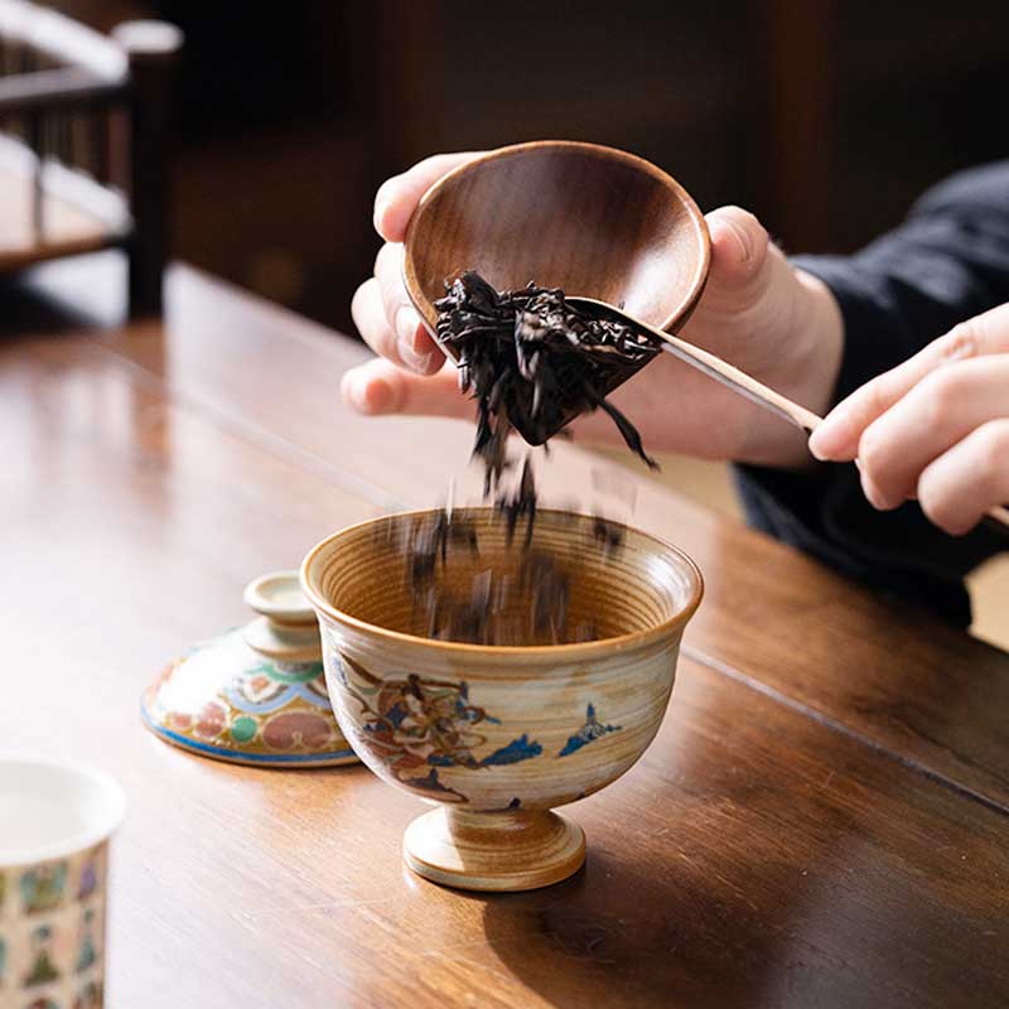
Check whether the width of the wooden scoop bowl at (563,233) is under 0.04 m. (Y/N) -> N.
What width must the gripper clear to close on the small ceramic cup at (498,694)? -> Somewhere near 0.091 m.
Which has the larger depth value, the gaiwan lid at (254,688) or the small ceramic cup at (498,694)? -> The gaiwan lid is further away.
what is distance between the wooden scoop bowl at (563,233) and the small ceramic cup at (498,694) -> That's roughly 0.171 m.
